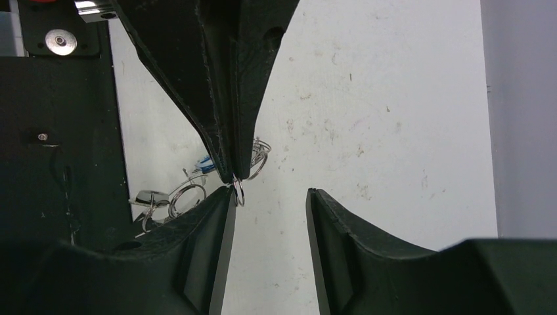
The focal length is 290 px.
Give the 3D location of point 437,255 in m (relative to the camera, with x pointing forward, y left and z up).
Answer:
(0.039, -0.022, -0.013)

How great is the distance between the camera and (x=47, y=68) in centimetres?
31.2

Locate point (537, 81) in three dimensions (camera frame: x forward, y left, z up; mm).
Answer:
(564, -522, 152)

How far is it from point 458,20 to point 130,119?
2.096 ft

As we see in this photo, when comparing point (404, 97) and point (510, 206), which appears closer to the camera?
point (404, 97)

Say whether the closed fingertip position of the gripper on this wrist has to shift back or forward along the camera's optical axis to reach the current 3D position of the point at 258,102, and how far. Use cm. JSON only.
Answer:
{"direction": "back", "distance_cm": 3.7}

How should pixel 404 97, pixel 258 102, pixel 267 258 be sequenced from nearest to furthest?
1. pixel 258 102
2. pixel 267 258
3. pixel 404 97

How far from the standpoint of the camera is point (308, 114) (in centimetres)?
44.1

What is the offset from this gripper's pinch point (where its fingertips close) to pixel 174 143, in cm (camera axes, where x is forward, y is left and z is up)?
(21.7, 12.8, 3.6)

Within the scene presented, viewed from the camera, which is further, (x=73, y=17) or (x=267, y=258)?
(x=267, y=258)

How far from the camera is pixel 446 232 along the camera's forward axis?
1.834 feet

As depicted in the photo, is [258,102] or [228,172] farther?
[228,172]

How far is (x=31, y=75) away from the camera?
306mm

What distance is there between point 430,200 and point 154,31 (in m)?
0.582

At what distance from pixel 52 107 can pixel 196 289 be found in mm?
340

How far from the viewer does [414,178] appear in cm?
52.6

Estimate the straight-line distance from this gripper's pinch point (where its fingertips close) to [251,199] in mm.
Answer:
262

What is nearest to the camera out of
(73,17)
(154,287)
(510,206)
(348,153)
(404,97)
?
(154,287)

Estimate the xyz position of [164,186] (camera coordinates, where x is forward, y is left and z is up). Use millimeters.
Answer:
(361, 142, -38)

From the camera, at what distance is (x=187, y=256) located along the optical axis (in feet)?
0.224

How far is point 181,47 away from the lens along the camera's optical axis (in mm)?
81

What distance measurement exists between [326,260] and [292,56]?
383 millimetres

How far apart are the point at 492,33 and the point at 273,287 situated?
0.703 m

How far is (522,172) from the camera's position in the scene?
1.985 ft

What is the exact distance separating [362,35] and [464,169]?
1.137 ft

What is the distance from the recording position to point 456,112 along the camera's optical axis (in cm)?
57.2

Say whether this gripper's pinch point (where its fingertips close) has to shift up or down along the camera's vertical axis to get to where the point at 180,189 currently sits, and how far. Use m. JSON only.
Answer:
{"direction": "down", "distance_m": 0.024}
